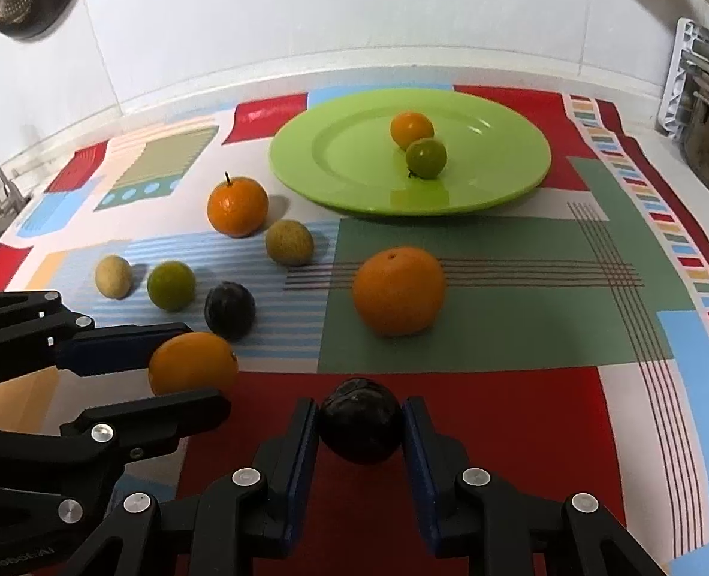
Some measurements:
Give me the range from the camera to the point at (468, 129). Approximately 289 mm
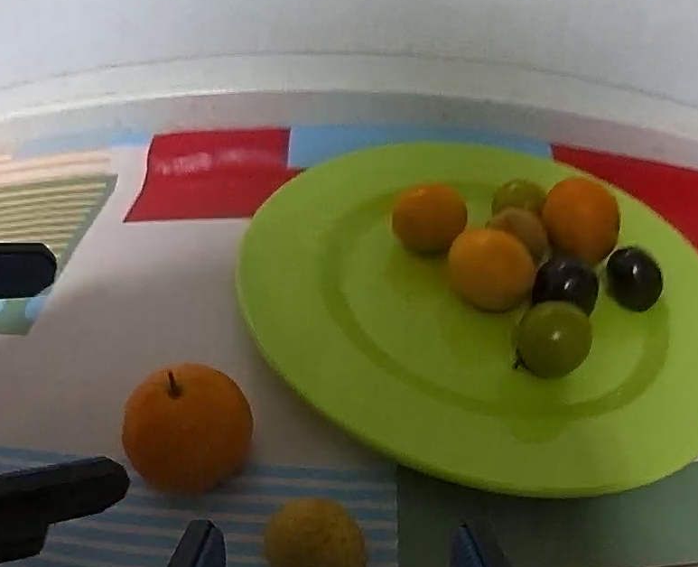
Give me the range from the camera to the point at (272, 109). Approximately 323 mm
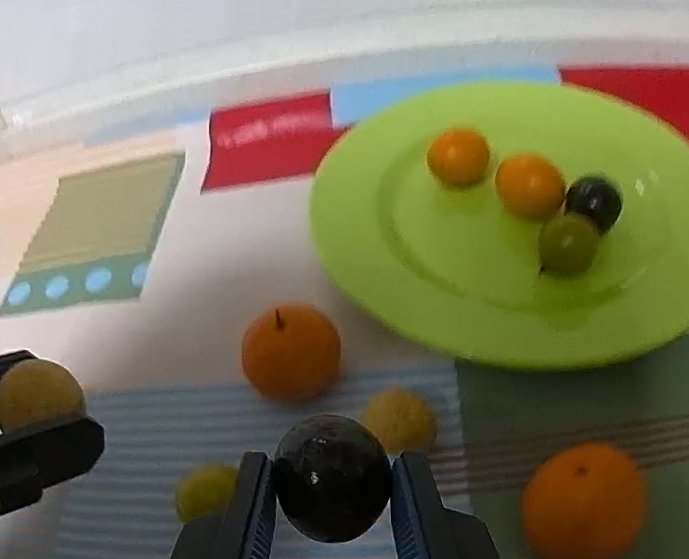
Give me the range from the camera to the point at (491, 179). Approximately 300 mm
